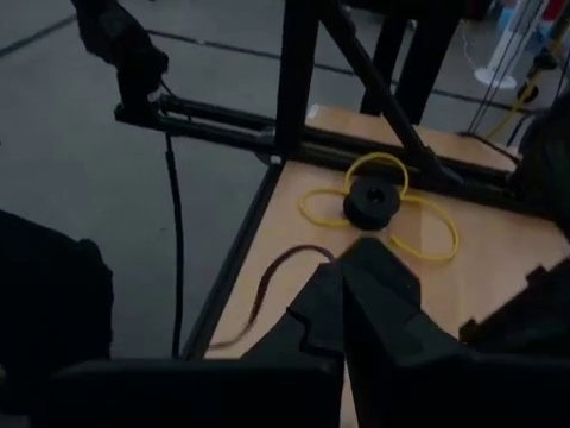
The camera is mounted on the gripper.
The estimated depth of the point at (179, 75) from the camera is 7.3 feet.
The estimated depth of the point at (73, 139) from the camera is 5.7 feet.
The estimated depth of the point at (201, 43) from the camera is 8.4 feet.
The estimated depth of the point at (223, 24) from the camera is 9.3 feet.
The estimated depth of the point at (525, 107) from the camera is 7.4 feet.
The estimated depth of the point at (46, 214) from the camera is 4.7 feet.
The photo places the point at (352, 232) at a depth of 1.6 feet.
